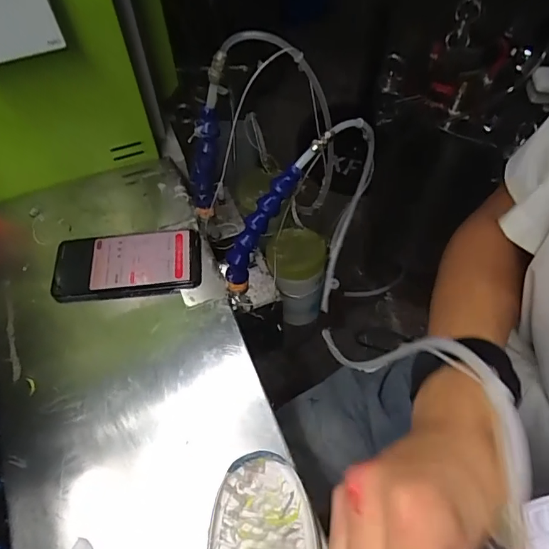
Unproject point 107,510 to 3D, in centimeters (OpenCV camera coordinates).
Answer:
(-14.2, 20.1, 38.3)

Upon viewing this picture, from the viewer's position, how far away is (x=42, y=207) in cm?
55.5

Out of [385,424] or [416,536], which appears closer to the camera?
[416,536]

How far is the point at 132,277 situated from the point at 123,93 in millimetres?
207

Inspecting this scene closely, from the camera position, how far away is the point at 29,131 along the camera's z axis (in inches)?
19.80

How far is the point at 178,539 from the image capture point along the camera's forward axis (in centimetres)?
37.5

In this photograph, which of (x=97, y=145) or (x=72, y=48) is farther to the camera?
(x=97, y=145)

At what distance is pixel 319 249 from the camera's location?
0.553m

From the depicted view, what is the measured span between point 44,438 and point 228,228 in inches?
12.74

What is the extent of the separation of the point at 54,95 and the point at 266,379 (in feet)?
2.353

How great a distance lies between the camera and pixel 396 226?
39.62 inches

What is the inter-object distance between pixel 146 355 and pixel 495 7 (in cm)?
90.3

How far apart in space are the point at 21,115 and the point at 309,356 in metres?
0.815

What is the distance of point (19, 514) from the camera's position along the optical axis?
379 millimetres

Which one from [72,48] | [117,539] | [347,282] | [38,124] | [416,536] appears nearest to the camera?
[416,536]

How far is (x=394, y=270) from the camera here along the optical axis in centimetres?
120.9

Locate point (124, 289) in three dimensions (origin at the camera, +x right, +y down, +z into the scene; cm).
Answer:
(-16.2, 1.7, 48.4)

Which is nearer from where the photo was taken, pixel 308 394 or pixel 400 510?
pixel 400 510

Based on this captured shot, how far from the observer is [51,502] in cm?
38.6

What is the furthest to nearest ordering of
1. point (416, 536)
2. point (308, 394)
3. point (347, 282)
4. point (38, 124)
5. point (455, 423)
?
point (347, 282) → point (308, 394) → point (38, 124) → point (455, 423) → point (416, 536)

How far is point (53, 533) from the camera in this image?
37.4cm

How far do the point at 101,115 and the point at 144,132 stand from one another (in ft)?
0.187

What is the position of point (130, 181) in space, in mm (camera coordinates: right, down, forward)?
(-189, -121, 590)
